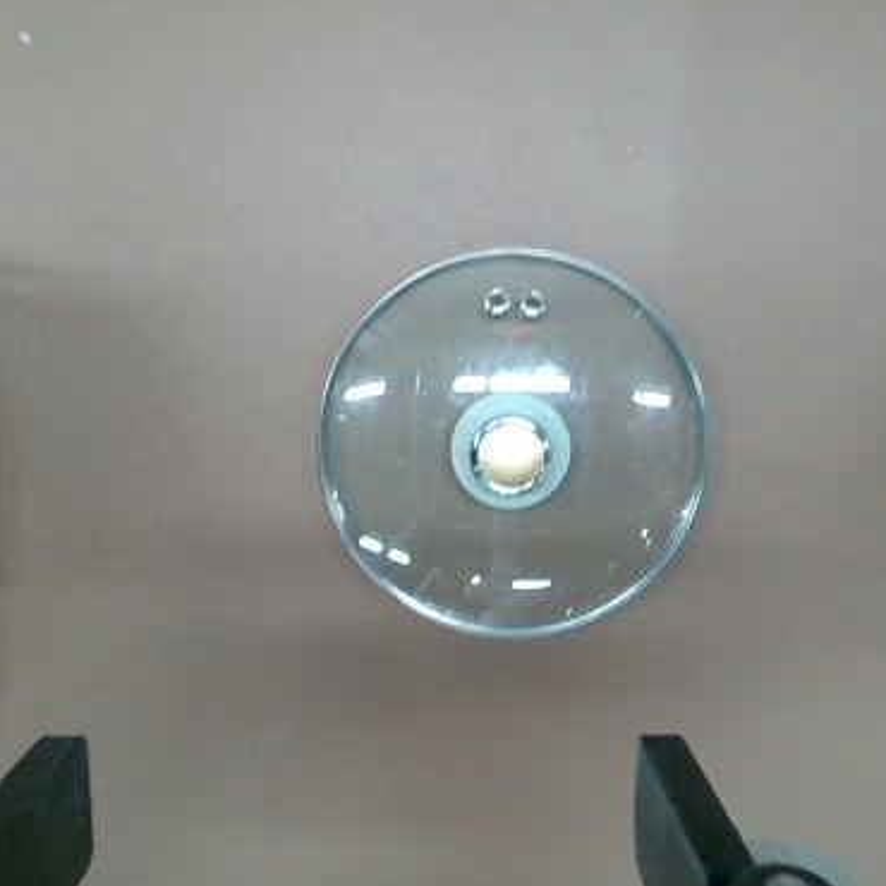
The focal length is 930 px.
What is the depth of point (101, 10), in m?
0.570
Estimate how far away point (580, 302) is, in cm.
56.5
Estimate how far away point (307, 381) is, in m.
0.581
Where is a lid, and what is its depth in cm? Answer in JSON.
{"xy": [516, 456], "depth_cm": 51.6}
